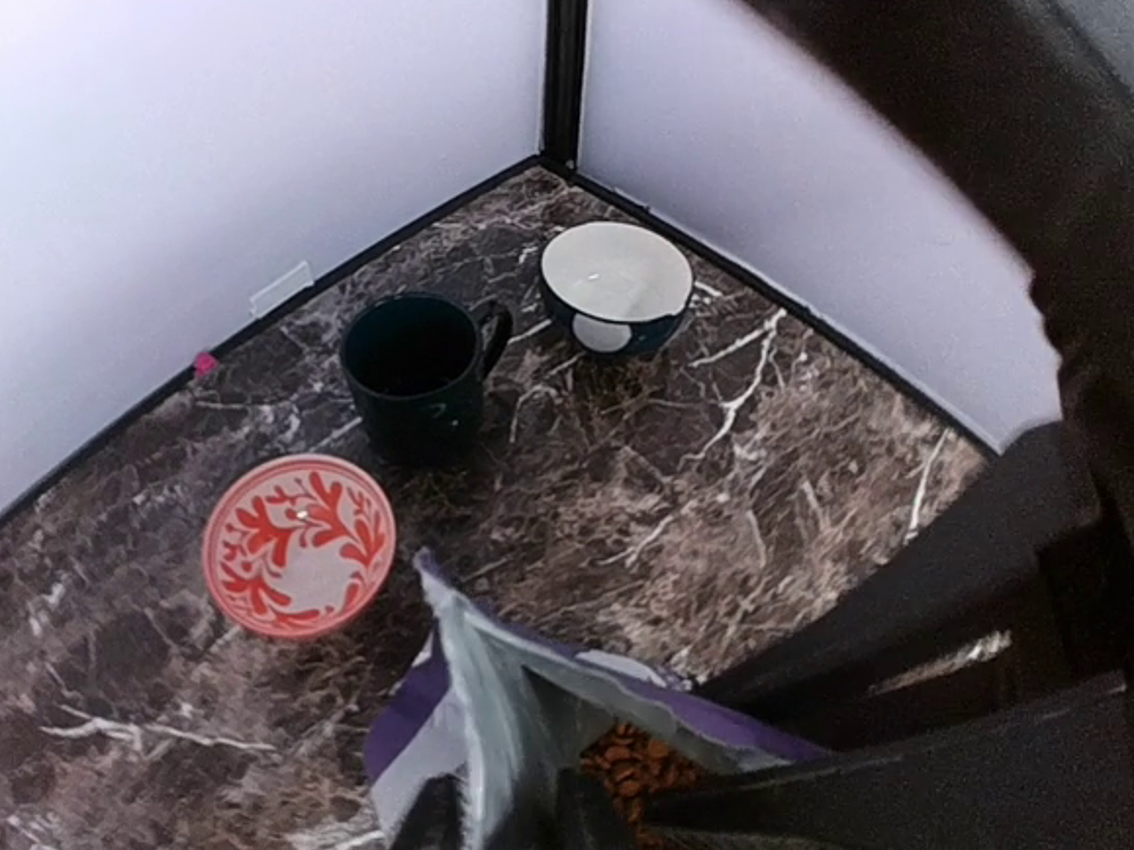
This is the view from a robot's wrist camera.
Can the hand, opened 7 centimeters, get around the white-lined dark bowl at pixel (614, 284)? No.
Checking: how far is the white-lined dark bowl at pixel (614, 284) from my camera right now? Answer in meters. 0.471
